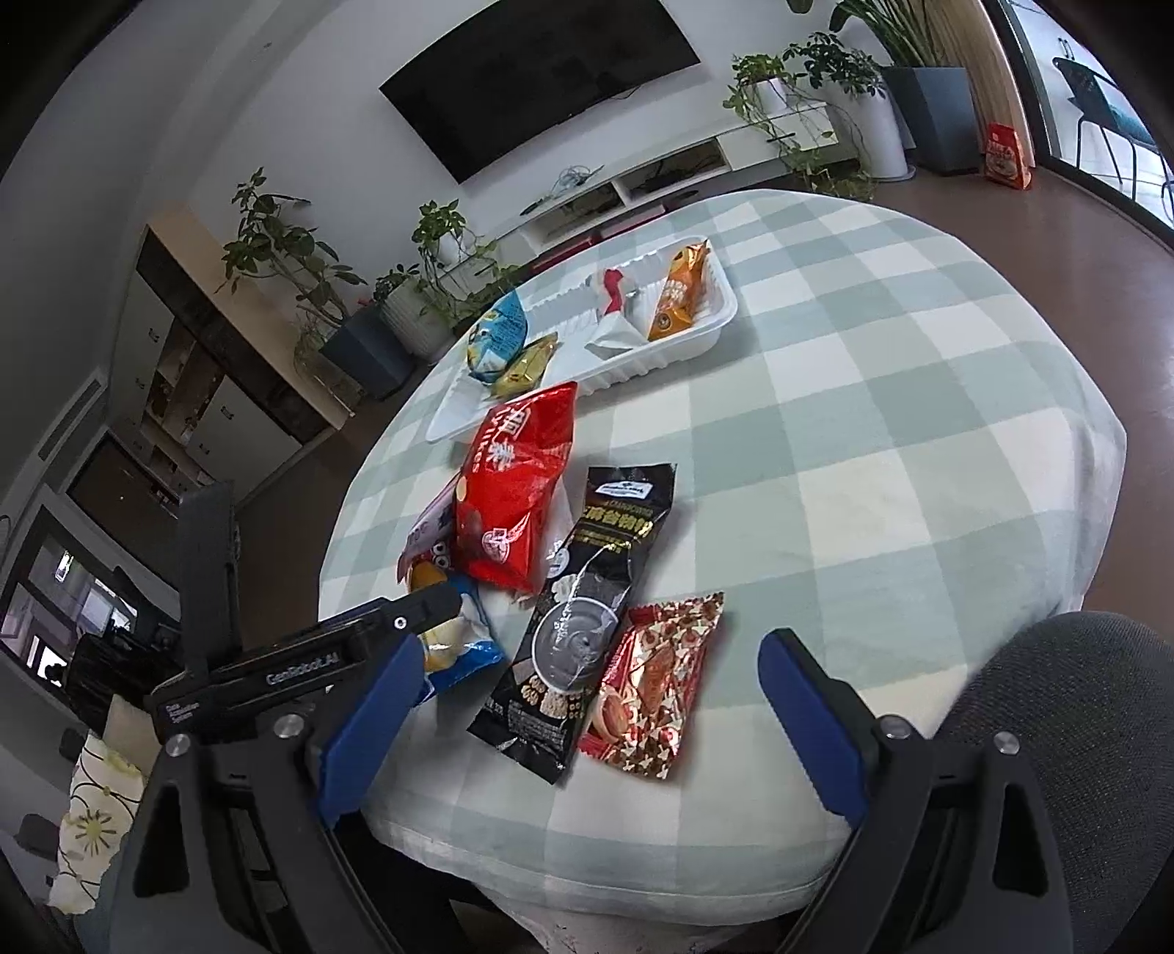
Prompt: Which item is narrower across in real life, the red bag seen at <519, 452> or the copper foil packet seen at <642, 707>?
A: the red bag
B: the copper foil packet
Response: B

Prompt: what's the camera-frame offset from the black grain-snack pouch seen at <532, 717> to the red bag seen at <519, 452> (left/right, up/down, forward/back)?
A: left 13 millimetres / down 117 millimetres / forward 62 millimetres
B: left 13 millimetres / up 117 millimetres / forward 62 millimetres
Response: B

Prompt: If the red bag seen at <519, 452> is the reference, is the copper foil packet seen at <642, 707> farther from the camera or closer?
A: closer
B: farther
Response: A

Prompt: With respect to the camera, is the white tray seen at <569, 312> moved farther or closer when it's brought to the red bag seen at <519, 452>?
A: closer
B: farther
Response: A

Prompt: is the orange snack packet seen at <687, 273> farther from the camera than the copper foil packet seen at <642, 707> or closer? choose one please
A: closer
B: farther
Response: B

